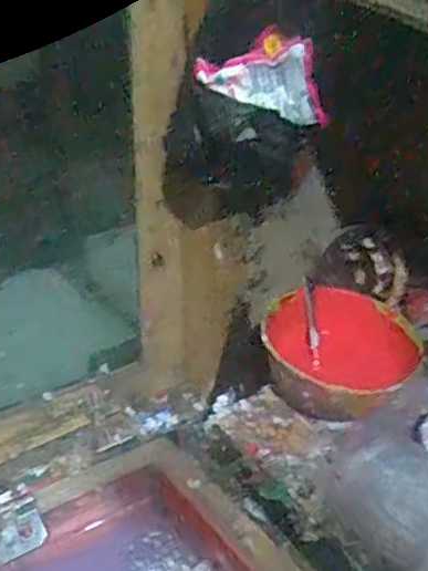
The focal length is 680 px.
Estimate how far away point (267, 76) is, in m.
0.64
